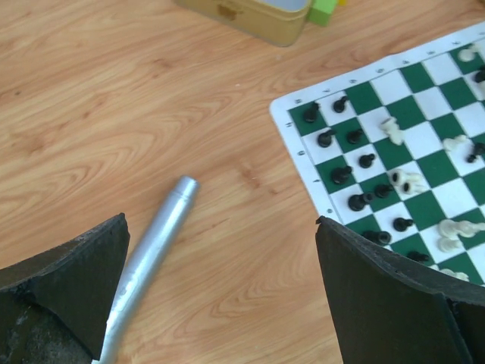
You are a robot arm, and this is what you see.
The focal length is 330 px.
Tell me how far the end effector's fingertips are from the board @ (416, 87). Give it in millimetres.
368
